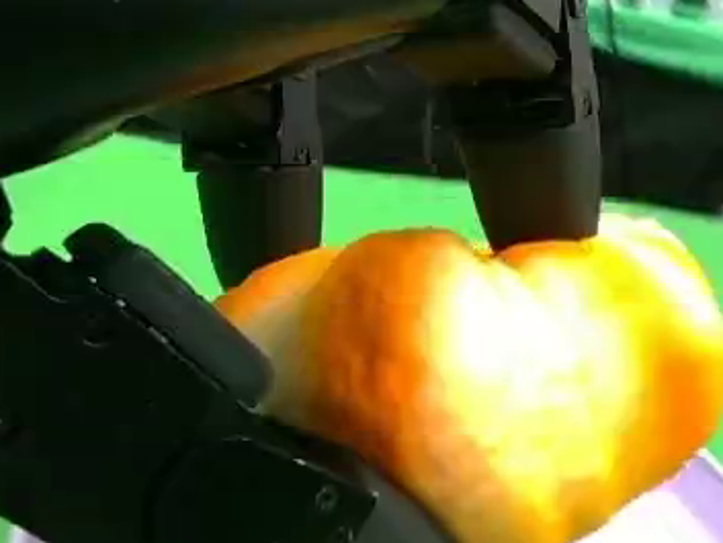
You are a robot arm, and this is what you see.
Query: Is it the surface at (19,193) or the surface at (359,95) that's farther from the camera?
Result: The surface at (359,95) lies farther out.
Query: i need the depth for the surface at (642,148)
No need to be exact.
Result: Looks like 869 millimeters.
Query: Which has the larger distance to the camera, the surface at (367,117) or the surface at (39,21)?
Result: The surface at (367,117) is deeper.
Query: Would you say the surface at (363,185) or the surface at (416,109) is farther from the camera?
Result: the surface at (416,109)
Query: What's the straight distance from the surface at (19,193) over to the surface at (642,148)? No need to be exact.
Result: Best guess: 675 millimeters.
Query: Distance between the surface at (416,109) and the surface at (367,117) please
No need to be exact.
Result: My estimate is 52 millimeters.
